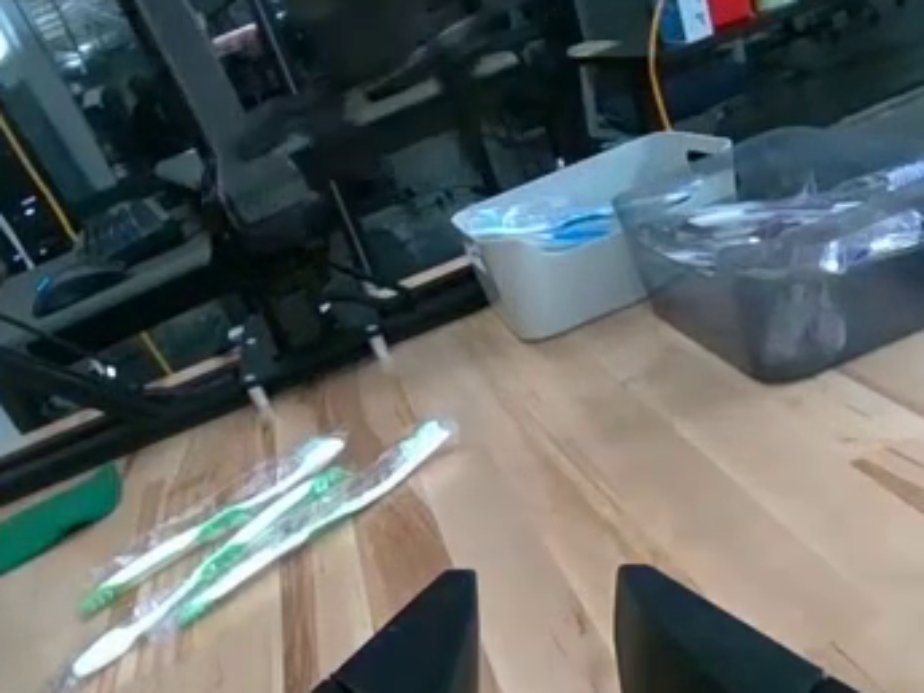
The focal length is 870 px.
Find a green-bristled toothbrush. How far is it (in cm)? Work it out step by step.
Location: (318, 449)
Endpoints: (82, 614), (339, 438)
Size in the image = sqrt((339 - 82)^2 + (614 - 438)^2) = 311 px
Physical size: about 19.0 cm
Distance = focal length * physical size / size in the image = 870 * 19.0 / 311 = 53.2 cm
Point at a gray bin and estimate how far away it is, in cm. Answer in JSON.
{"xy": [791, 296], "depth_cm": 44.3}
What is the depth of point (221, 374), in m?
0.76
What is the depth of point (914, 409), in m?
0.40
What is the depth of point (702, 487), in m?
0.41
